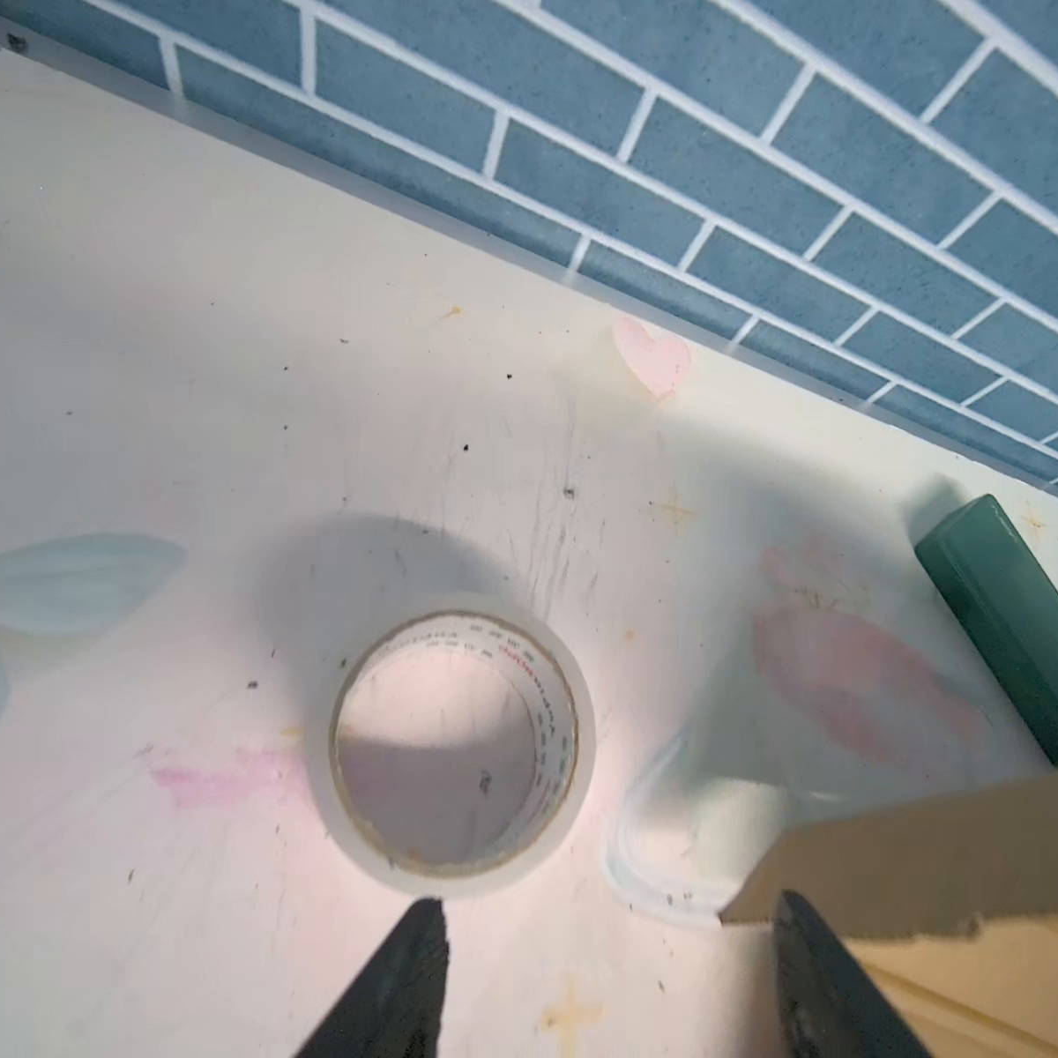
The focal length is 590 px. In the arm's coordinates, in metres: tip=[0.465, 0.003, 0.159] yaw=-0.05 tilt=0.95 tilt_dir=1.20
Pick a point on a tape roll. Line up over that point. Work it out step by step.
Tape roll: at (567, 733)
Going straight down, the gripper lands at: (456, 895)
Offset right in the picture ~ 0.036 m
Offset up in the picture ~ 0.049 m
Picture right, in the arm's axes = (cos(yaw), sin(yaw)) = (cos(-0.05), sin(-0.05)) = (0.999, -0.050)
Picture up, in the arm's axes = (-sin(yaw), cos(yaw)) = (0.050, 0.999)
Move = offset right * picture right + offset up * picture up = 0.036 * (0.999, -0.050) + 0.049 * (0.050, 0.999) = (0.038, 0.047) m
Goal = tip + move = (0.465, 0.003) + (0.038, 0.047) = (0.503, 0.050) m
Length of the move = sqrt(0.038**2 + 0.047**2) = 0.060 m
Already lined up (within 0.02 m)? 0.060 >= 0.02, so no
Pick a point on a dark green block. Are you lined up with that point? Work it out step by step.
Dark green block: at (1034, 642)
Going straight down, the gripper lands at: (456, 895)
Offset right in the picture ~ 0.354 m
Offset up in the picture ~ 0.125 m
Picture right, in the arm's axes = (cos(yaw), sin(yaw)) = (cos(-0.05), sin(-0.05)) = (0.999, -0.050)
Picture up, in the arm's axes = (-sin(yaw), cos(yaw)) = (0.050, 0.999)
Move = offset right * picture right + offset up * picture up = 0.354 * (0.999, -0.050) + 0.125 * (0.050, 0.999) = (0.360, 0.107) m
Goal = tip + move = (0.465, 0.003) + (0.360, 0.107) = (0.825, 0.110) m
Length of the move = sqrt(0.360**2 + 0.107**2) = 0.376 m
Lined up (within 0.02 m)? 0.376 >= 0.02, so no
